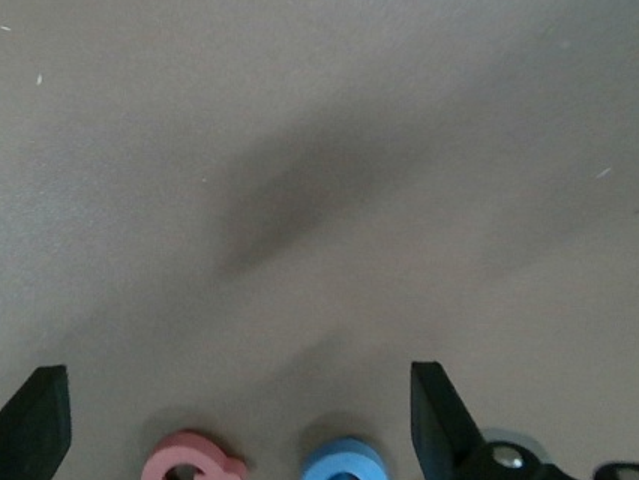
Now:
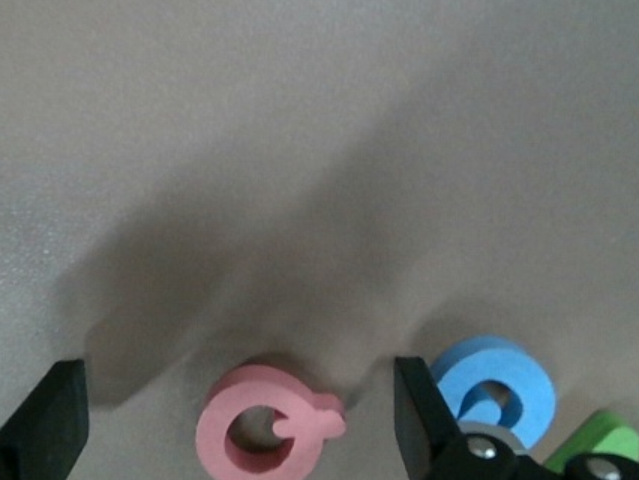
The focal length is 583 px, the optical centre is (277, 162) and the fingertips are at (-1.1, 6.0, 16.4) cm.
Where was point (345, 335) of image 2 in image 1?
[253, 423]
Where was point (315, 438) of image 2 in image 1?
out of view
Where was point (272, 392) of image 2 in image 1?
[196, 456]
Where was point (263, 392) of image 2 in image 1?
[190, 455]
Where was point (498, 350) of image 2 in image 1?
[355, 453]
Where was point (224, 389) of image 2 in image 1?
[164, 448]
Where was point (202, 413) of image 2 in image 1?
[147, 462]
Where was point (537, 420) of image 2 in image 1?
out of view
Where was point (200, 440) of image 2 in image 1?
[144, 478]
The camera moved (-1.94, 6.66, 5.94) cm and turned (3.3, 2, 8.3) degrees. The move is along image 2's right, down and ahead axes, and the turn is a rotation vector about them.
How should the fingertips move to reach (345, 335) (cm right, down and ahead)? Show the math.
Match in image 1: (253, 423)
Lens distortion: small
Corrected for the turn = (253, 423) rotated by (-3.3, -2, -8.3) degrees = (273, 467)
Parallax in y = 467 − 335 = 132 px
Pixels from centre = 467 − 162 = 305 px
Depth = (focal length × move down − pixels from centre × move ahead) / parallax = (583 × 6.66 − 305 × 5.94) / 132 = (3882.78 − 1811.7) / 132 = 2071.08 / 132 = 15.7 cm
Right of the camera = (x − centre x) × depth / focal length = (345 − 277) × 15.7 / 583 = 1.8 cm
Down from the camera = (y − centre y) × depth / focal length = (335 − 162) × 15.7 / 583 = 4.7 cm
From the fingertips = (right, down, depth) − fingertips = (1.8, 4.7, 15.7) − (-1.1, 6.0, 16.4) = (2.9, -1.3, -0.7) cm
Is that point where the fingertips would close? maybe
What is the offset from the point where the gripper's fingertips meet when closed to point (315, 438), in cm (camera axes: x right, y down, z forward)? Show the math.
Match in image 1: out of view, so can't triangulate
Estimated depth ≈ 15.0 cm
Right of the camera = (x − centre x) × depth / focal length = (315 − 277) × 15.0 / 583 = 1.0 cm
Down from the camera = (y − centre y) × depth / focal length = (438 − 162) × 15.0 / 583 = 7.1 cm
From the fingertips = (right, down, depth) − fingertips = (1.0, 7.1, 15.0) − (-1.1, 6.0, 16.4) = (2.1, 1.1, -1.4) cm
Is that point where the fingertips would close? maybe
